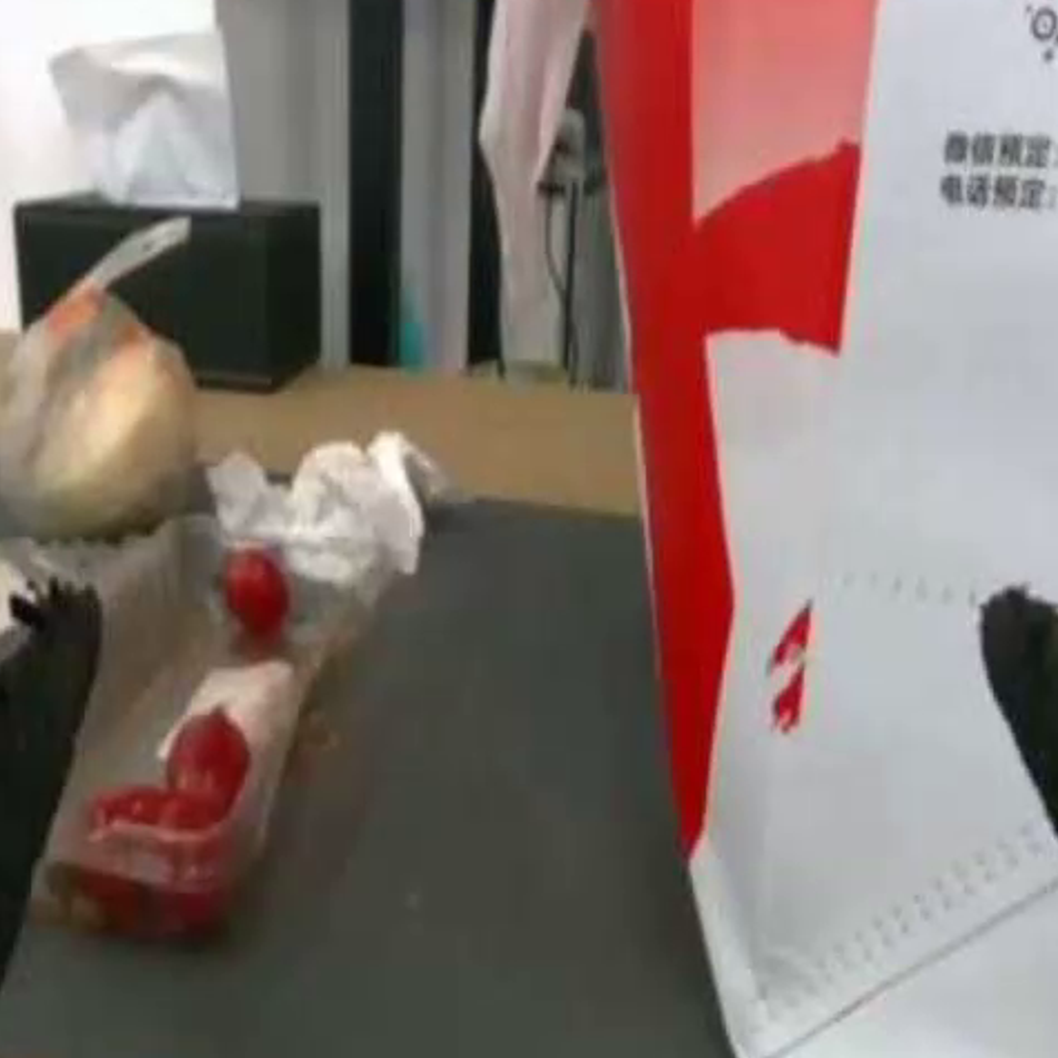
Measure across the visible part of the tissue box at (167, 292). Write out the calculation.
True size ≈ 22.7 cm
Edges: (18, 287), (318, 298)
Size in the image = √((318 - 18)² + (298 - 287)²) = 300 px
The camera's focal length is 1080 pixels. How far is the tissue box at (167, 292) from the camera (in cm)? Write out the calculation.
Distance from the camera = focal length · true size / size in the image = 1080 · 22.7 / 300 = 81.7 cm
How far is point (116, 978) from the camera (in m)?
0.28
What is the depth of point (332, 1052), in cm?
26.9
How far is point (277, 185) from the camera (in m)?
1.00
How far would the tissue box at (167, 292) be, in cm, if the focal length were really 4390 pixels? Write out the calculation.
Distance from the camera = focal length · true size / size in the image = 4390 · 22.7 / 300 = 332.2 cm
